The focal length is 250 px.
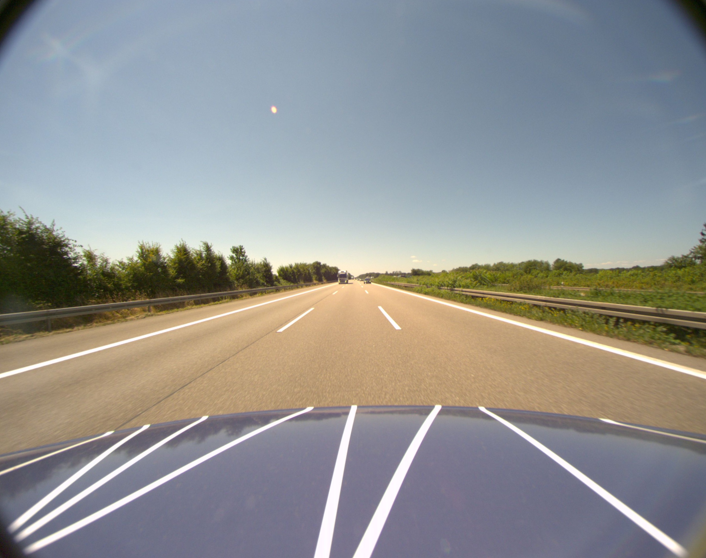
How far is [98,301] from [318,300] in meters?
12.1

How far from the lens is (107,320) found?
11.9 metres

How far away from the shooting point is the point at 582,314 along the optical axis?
6.78 meters

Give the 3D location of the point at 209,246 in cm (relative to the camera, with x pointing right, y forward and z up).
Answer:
(-1281, 2231, 290)

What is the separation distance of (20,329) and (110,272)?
5463mm

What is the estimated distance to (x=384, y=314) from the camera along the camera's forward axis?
1094 cm

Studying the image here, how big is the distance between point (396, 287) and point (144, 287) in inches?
1101

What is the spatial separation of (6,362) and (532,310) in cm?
1472

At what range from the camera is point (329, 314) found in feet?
37.5

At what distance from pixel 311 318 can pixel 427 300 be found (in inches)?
341

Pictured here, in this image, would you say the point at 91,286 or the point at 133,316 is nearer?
the point at 91,286

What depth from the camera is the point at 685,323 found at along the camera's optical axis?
4.61 metres

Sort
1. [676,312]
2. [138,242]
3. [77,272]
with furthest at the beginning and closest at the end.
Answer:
[138,242] > [77,272] > [676,312]

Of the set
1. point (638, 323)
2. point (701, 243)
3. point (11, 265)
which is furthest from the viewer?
point (701, 243)

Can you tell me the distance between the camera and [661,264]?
246ft

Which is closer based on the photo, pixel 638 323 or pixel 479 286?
pixel 638 323

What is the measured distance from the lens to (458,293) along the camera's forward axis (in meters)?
15.1

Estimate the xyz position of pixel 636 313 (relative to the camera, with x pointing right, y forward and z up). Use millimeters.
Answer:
(6305, 5471, -774)

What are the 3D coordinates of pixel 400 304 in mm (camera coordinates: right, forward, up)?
(2832, 14612, -1514)

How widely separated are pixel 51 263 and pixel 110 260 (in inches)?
121

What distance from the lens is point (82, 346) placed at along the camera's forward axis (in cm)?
692

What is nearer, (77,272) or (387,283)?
(77,272)

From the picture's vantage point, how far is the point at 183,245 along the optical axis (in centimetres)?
1960
